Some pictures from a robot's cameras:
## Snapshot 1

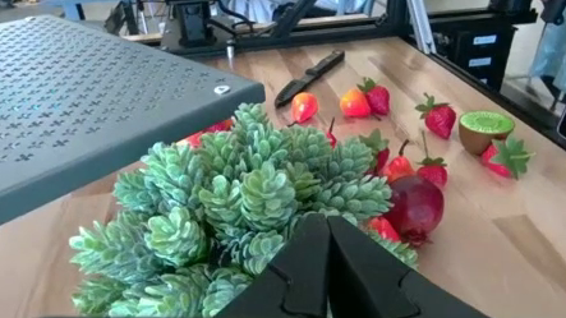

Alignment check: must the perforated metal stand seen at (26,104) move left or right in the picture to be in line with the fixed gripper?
right
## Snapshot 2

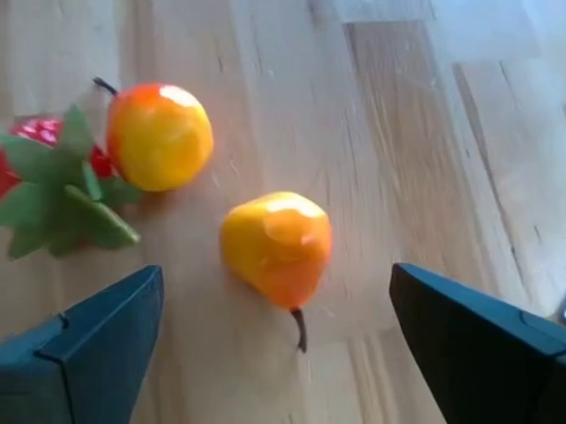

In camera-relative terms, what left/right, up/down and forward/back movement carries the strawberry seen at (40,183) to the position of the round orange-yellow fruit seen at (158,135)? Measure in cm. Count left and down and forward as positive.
-2.9, -1.4, +0.7
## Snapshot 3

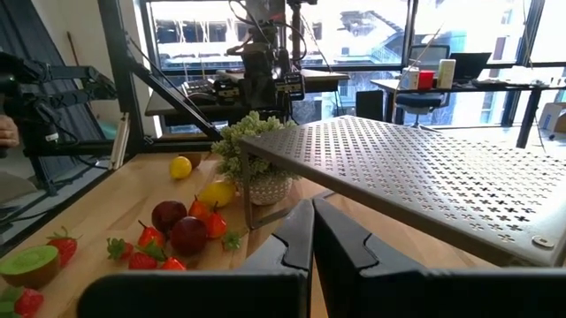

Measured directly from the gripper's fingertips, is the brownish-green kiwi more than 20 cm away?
yes
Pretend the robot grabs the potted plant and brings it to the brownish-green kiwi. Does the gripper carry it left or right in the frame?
left
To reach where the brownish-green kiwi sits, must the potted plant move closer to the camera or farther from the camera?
closer
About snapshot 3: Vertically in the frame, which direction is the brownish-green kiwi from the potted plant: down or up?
down
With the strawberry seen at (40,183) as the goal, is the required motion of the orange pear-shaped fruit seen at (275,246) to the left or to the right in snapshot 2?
left
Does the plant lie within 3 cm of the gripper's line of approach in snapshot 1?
no
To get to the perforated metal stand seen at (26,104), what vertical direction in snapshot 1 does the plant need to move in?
up
